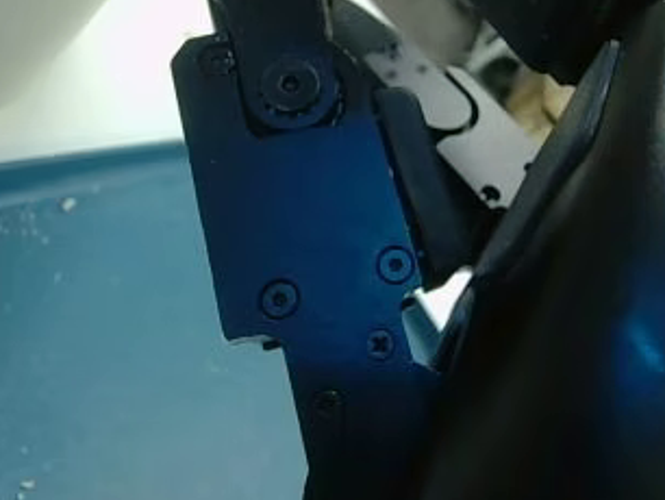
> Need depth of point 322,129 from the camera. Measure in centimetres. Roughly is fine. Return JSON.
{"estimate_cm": 8}
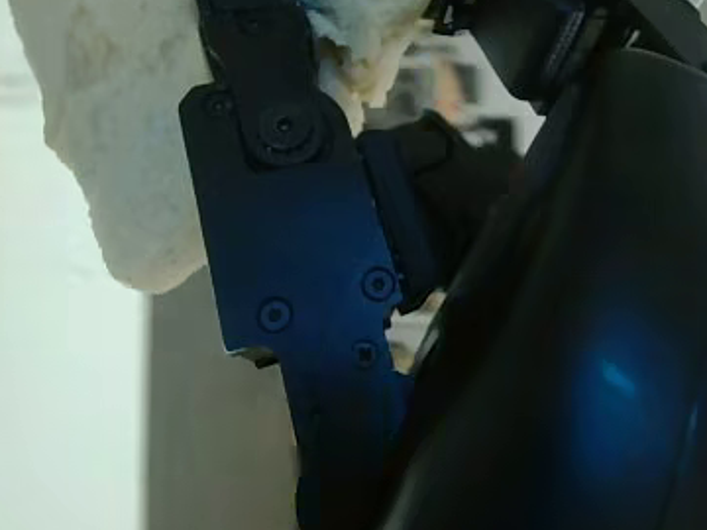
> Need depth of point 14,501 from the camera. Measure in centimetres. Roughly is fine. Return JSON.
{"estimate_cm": 49}
